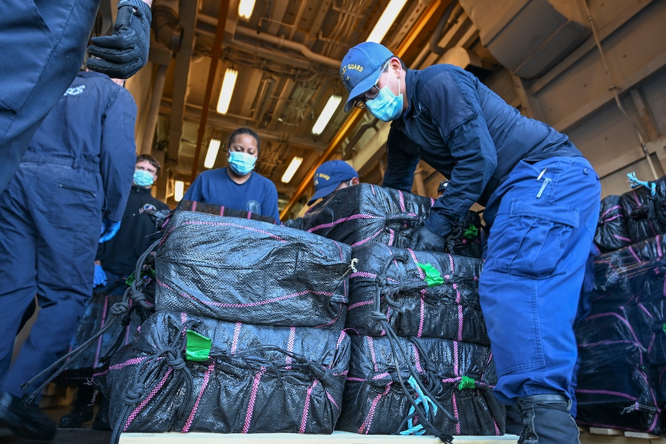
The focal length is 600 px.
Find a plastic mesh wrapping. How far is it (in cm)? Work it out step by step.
Pixel: (227, 378)
Edges: (95, 378), (343, 376)
Size in pixels = √((343 - 95)² + (378 - 376)²) = 248 px
Actual size ≈ 64.8 cm
Depth = focal length · actual size / size in pixels = 600 · 64.8 / 248 = 156.8 cm
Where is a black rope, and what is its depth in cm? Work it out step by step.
Pixel: (91, 340)
Edges: (24, 403), (159, 239)
Size in pixels = √((159 - 24)² + (403 - 239)²) = 212 px
Actual size ≈ 59.4 cm
Depth = focal length · actual size / size in pixels = 600 · 59.4 / 212 = 168.1 cm
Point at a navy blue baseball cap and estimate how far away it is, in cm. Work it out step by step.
Pixel: (362, 69)
Edges: (344, 111), (376, 43)
Size in pixels = √((376 - 344)² + (111 - 43)²) = 75 px
Actual size ≈ 26.4 cm
Depth = focal length · actual size / size in pixels = 600 · 26.4 / 75 = 211.2 cm
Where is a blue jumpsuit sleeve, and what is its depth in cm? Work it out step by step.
Pixel: (462, 152)
Edges: (446, 234), (466, 77)
Size in pixels = √((466 - 446)² + (234 - 77)²) = 158 px
Actual size ≈ 50.3 cm
Depth = focal length · actual size / size in pixels = 600 · 50.3 / 158 = 191.0 cm
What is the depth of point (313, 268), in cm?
170.1
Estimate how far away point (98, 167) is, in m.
2.297
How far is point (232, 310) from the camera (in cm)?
162.0
